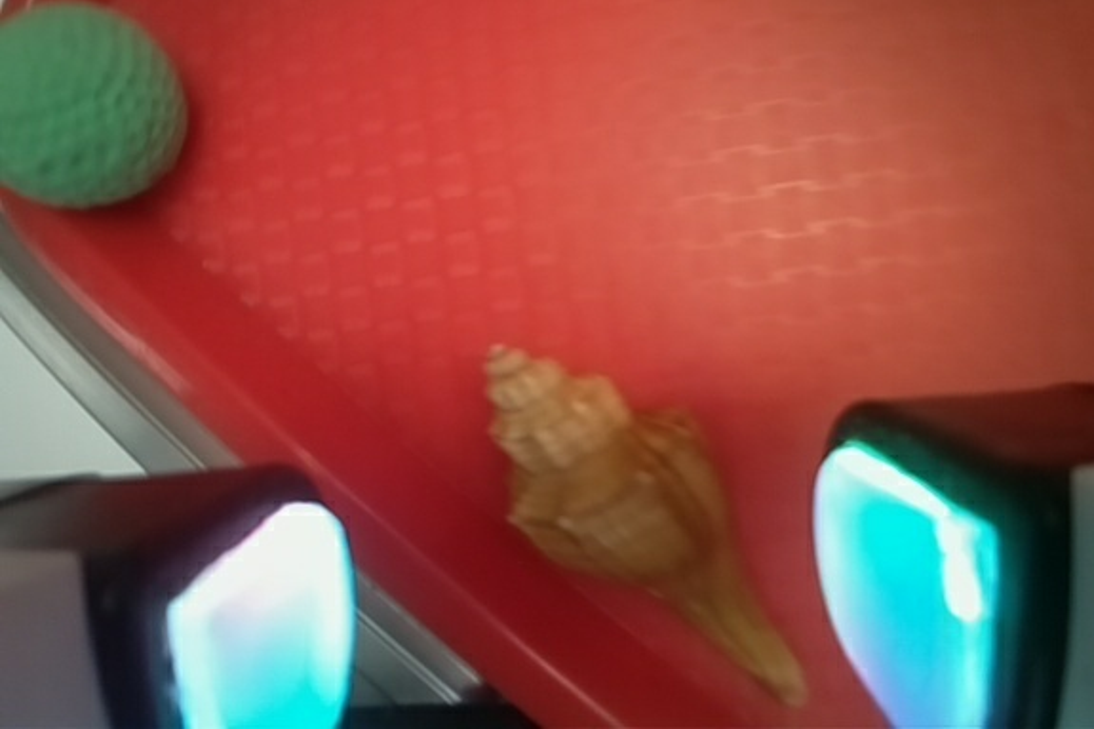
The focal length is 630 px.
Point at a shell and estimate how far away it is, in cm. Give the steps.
Location: (619, 501)
Edge pixels: (613, 582), (701, 440)
Apparent size = sqrt((701 - 613)^2 + (582 - 440)^2) = 167 px
Actual size ≈ 2.7 cm
Depth = focal length * actual size / apparent size = 630 * 2.7 / 167 = 10.2 cm
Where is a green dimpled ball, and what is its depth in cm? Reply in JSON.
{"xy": [80, 101], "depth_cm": 10.5}
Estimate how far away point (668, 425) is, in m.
0.105
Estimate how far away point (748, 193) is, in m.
0.128
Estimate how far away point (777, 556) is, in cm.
12.2
